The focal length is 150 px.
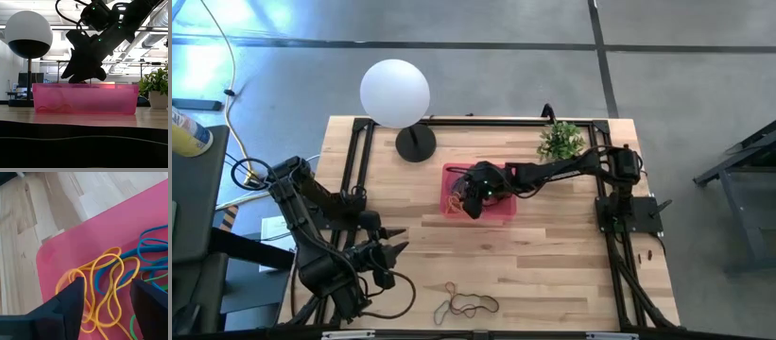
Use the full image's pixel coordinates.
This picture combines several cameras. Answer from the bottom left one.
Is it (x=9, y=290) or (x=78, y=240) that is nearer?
(x=78, y=240)

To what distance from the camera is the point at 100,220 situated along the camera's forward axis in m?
0.165

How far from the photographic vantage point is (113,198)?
23.8 cm

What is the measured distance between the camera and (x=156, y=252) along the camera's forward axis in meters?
0.176

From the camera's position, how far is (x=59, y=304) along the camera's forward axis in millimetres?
67

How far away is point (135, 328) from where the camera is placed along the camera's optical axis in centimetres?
15.6

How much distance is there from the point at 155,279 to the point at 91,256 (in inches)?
3.44

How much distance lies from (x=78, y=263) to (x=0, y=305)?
5.46 inches

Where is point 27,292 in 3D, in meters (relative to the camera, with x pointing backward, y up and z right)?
(-0.229, -0.054, -0.083)

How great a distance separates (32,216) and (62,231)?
82 mm

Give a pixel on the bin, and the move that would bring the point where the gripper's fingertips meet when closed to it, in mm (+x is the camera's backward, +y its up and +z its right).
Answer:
[59, 246], offset (-69, 30, -46)

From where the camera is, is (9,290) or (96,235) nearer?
(96,235)

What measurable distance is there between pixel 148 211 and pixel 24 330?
17.7cm

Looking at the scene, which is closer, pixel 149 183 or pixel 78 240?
pixel 78 240

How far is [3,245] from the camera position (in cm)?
29.1

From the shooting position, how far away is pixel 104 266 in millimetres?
189

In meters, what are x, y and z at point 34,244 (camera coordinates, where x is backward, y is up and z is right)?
(-0.261, 0.019, -0.082)

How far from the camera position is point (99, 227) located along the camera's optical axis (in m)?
0.173
